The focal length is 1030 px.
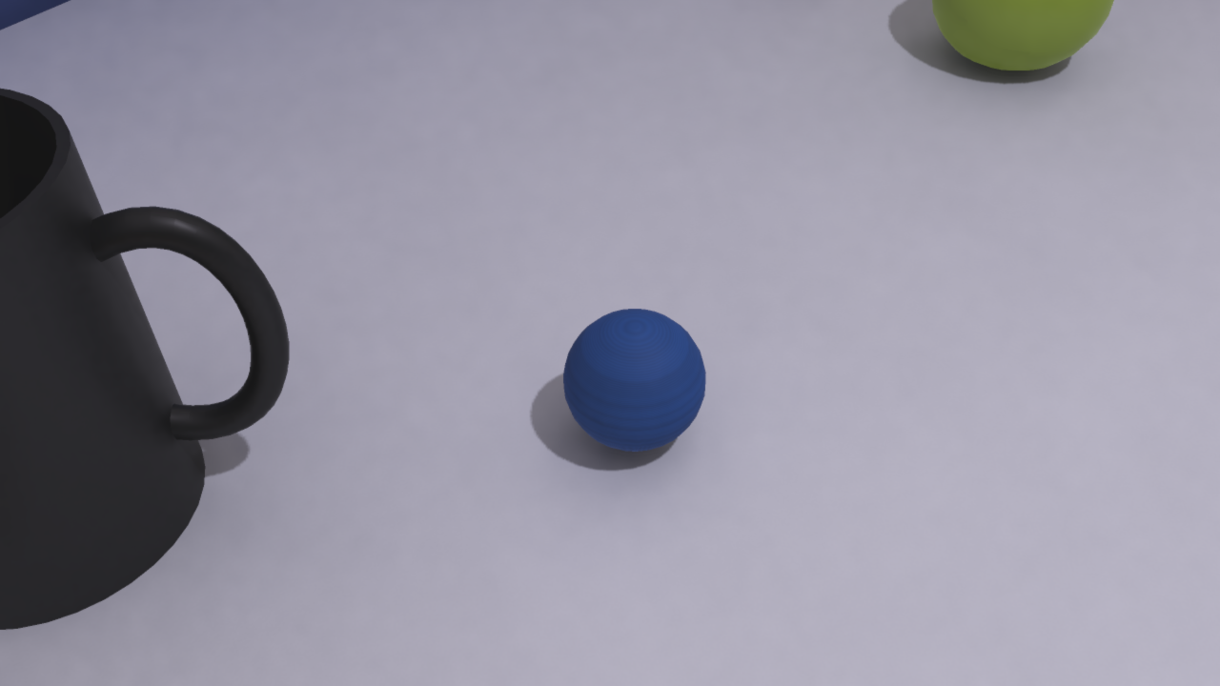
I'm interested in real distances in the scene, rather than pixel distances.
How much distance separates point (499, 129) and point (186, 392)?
186 mm

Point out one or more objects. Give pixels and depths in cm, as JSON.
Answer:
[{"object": "mug", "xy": [99, 377], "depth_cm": 25.1}]

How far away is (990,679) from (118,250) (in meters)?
0.239

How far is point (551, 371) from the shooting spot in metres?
0.344

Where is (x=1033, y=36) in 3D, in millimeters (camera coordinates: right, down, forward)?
(186, -134, 452)

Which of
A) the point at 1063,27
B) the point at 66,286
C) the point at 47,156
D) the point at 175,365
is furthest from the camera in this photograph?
the point at 1063,27

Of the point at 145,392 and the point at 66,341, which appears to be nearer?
the point at 66,341

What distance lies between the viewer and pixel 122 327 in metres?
0.258

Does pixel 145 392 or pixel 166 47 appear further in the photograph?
pixel 166 47

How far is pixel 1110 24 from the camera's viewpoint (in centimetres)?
52.8

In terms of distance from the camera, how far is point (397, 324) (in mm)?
362

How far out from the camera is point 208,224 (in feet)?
0.820

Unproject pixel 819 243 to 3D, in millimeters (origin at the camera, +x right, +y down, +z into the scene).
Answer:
(80, -38, 394)

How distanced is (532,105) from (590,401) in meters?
0.221

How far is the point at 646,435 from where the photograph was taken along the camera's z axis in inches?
11.64

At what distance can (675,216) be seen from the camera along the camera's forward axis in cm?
40.8

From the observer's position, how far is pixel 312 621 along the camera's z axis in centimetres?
27.4

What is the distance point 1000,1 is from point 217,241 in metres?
0.353
